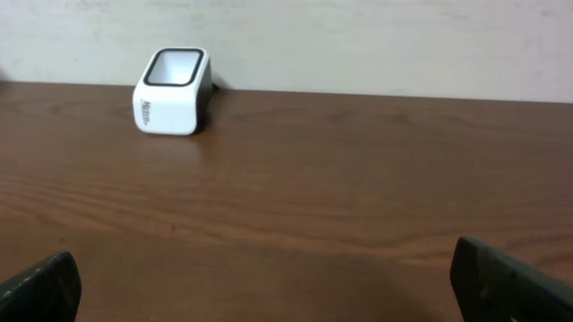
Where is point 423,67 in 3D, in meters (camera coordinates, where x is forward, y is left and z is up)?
(0.578, -0.208, 0.144)

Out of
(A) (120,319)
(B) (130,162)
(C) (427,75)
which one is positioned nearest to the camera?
(A) (120,319)

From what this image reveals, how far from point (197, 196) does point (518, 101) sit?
0.511m

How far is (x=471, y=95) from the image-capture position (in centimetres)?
59.6

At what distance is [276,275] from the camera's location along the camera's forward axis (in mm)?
308

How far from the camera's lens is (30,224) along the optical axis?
347mm

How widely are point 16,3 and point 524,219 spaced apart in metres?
0.770

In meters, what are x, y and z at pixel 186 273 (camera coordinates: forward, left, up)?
(0.306, 0.084, -0.094)

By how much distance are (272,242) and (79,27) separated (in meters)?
0.511

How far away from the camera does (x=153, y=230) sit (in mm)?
346

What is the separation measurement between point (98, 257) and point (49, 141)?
0.256 m

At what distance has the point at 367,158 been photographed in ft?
1.497

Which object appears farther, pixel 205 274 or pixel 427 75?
pixel 427 75

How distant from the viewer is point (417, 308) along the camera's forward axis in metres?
0.286

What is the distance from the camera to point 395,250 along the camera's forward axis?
33.4 cm

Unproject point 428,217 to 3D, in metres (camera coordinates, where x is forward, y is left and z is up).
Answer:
(0.370, -0.136, -0.054)

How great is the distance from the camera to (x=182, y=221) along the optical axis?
0.358m

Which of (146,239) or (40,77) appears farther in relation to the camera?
(40,77)

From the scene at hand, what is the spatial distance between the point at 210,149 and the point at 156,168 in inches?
2.86

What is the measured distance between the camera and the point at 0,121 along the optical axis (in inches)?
20.81

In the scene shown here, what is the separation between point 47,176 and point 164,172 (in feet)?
0.457

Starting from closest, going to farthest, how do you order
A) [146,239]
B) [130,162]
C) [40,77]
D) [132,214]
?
[146,239]
[132,214]
[130,162]
[40,77]

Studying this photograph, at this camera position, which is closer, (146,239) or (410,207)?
(146,239)
